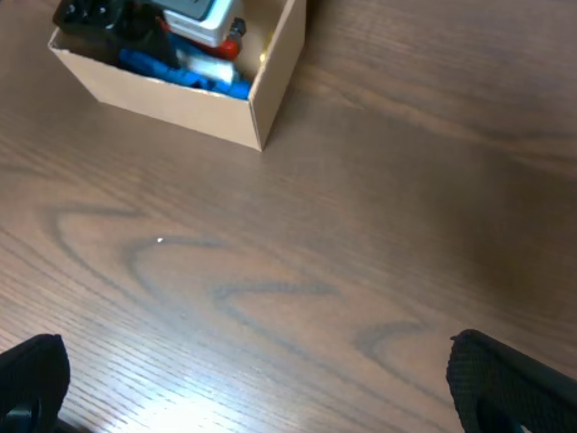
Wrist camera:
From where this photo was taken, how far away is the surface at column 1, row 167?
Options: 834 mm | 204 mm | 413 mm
413 mm
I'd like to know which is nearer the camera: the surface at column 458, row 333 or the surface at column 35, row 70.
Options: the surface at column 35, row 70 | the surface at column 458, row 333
the surface at column 458, row 333
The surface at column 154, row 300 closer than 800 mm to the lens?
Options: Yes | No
Yes
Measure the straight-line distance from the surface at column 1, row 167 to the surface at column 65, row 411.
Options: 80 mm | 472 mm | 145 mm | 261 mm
261 mm
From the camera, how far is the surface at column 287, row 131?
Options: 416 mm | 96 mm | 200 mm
416 mm
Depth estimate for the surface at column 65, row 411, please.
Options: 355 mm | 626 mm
355 mm
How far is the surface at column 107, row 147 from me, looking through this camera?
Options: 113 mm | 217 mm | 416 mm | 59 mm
416 mm
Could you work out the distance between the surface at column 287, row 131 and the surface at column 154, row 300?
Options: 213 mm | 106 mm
213 mm
